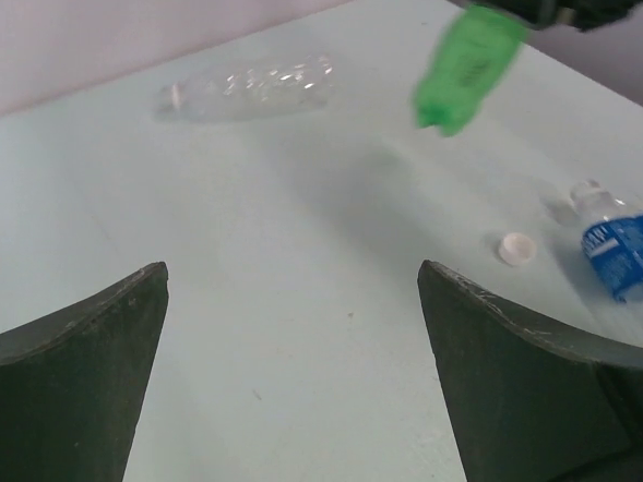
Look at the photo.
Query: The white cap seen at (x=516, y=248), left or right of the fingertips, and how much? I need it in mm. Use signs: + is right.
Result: 218
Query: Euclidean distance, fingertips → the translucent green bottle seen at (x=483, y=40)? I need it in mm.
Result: 273
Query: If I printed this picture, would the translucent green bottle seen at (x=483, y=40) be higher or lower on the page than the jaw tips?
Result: higher
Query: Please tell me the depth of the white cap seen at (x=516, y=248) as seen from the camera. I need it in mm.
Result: 419
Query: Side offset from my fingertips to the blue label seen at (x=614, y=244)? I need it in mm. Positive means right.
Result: 280
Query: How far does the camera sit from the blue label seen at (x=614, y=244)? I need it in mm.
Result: 371
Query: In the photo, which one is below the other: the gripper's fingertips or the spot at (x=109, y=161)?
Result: the gripper's fingertips
